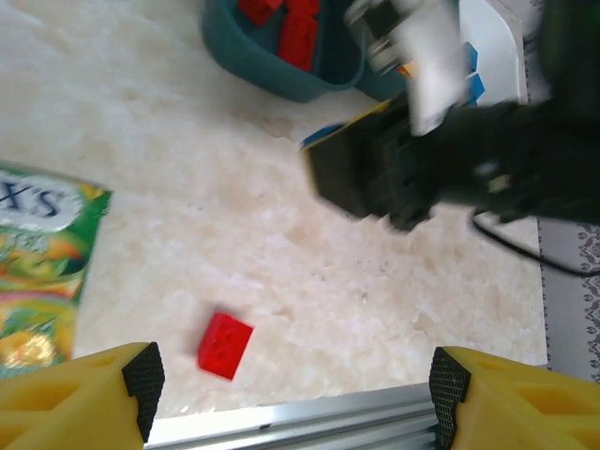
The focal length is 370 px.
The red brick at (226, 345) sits 30 cm from the camera.
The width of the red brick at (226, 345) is 4 cm.
